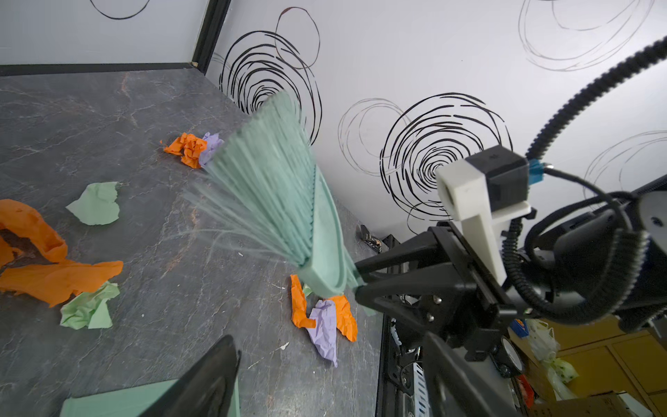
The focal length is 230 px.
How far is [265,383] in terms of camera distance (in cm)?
30.3

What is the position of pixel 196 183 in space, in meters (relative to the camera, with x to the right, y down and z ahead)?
(-0.234, -0.045, 0.405)

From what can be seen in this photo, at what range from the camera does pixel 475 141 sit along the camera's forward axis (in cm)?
56.8

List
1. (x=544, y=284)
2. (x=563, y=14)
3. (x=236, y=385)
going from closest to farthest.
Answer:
(x=544, y=284) < (x=236, y=385) < (x=563, y=14)

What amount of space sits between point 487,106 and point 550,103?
11.9 cm

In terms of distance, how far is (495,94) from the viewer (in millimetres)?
516

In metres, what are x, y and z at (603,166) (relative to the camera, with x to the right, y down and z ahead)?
(0.620, -0.097, 0.529)

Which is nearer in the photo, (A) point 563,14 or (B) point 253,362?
(B) point 253,362

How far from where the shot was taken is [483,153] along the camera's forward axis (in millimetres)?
157

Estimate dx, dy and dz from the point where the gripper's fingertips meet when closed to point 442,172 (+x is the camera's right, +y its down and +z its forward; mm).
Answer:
(79, -77, 70)

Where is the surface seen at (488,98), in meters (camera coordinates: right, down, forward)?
(0.353, -0.238, 0.522)

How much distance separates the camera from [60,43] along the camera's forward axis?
1.238 feet

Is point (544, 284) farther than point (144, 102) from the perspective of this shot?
No

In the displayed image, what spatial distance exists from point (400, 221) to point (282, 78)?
0.512 m

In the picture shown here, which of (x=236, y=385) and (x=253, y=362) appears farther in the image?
(x=253, y=362)

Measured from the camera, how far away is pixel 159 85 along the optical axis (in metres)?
0.486

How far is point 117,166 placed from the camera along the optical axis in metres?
0.340

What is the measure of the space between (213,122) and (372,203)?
470 millimetres

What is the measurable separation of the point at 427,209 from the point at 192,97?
66.2 cm

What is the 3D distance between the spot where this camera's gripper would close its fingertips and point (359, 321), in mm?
406

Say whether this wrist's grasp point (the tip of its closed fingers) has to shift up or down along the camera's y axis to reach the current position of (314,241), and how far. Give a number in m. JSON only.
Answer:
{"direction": "up", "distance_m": 0.036}

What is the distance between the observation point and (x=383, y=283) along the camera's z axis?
18.9 cm

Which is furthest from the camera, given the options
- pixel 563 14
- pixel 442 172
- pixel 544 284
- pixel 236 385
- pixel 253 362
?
pixel 563 14

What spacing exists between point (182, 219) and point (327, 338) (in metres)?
0.285

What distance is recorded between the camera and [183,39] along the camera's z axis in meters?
0.564

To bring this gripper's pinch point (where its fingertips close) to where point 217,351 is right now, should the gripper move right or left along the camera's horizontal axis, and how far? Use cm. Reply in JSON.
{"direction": "left", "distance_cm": 3.8}

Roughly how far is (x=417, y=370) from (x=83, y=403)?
19.99 inches
